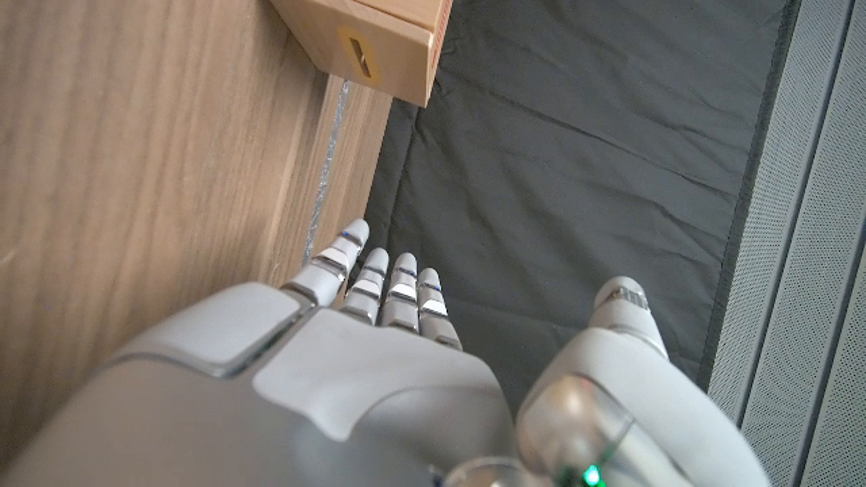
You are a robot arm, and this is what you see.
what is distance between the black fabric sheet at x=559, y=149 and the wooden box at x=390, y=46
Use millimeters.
541 millimeters.
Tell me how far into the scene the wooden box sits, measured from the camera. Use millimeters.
166 millimeters.
